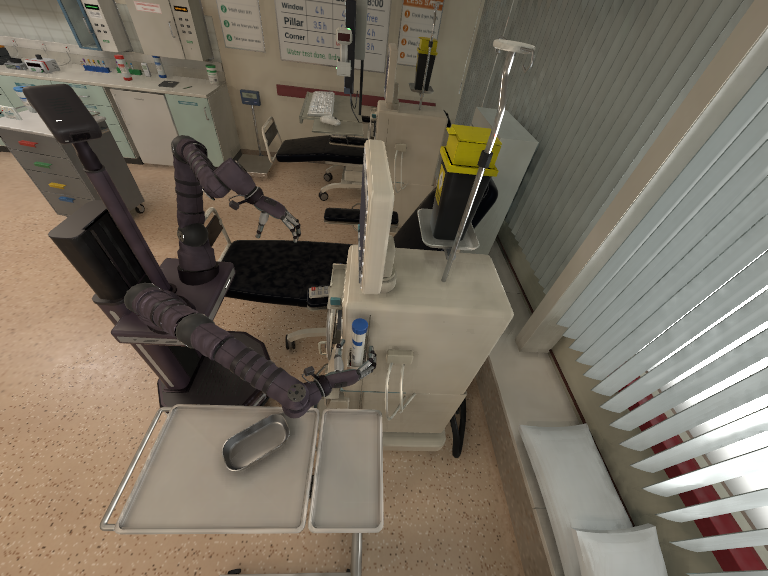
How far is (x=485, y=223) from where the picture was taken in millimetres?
2312

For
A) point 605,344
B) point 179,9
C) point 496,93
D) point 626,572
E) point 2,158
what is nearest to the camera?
point 626,572

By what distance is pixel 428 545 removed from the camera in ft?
5.05

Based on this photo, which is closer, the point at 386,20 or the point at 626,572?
the point at 626,572

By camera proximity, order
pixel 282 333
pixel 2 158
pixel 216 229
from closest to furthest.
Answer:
pixel 216 229 < pixel 282 333 < pixel 2 158

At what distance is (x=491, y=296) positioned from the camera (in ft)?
3.49

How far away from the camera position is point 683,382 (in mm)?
1037

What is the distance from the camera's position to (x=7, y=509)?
4.799 ft

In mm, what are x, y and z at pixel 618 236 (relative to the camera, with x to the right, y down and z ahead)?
(1030, -226, 1339)

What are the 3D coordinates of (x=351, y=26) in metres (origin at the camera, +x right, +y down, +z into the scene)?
(-0.142, -1.146, 1.336)

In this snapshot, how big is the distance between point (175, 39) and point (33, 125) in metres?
1.71

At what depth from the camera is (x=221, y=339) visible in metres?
0.81

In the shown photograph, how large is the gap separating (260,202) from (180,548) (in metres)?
1.66

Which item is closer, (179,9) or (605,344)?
(605,344)

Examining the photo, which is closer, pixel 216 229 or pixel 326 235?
pixel 216 229

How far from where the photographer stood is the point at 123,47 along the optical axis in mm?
3365

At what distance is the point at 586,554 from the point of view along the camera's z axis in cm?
107.5

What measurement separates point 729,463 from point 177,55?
5.06 metres

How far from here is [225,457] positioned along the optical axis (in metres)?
0.94

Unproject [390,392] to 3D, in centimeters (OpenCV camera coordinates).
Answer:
(3.0, 47.8, 139.2)

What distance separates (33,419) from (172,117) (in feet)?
10.62

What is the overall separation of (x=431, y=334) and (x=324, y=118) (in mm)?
1246

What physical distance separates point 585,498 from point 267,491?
1.29 meters
